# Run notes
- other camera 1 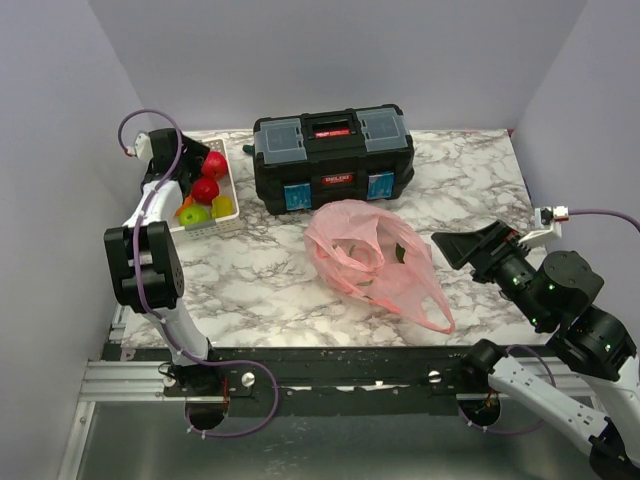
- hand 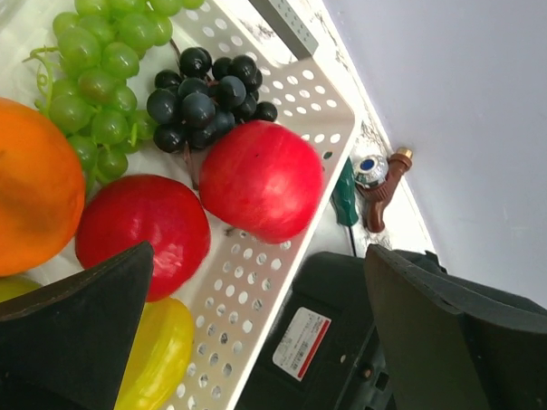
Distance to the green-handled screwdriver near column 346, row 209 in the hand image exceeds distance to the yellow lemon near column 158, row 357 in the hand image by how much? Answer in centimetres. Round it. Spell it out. Sixteen centimetres
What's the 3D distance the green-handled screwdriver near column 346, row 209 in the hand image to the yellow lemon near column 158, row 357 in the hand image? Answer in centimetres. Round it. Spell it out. Twenty-three centimetres
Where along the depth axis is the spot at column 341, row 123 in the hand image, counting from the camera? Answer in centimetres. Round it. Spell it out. Twenty-seven centimetres
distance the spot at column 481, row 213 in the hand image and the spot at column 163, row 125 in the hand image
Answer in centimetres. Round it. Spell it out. Forty centimetres
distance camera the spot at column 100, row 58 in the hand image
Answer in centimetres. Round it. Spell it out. Eighteen centimetres
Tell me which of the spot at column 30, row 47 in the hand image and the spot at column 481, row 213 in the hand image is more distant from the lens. The spot at column 481, row 213 in the hand image
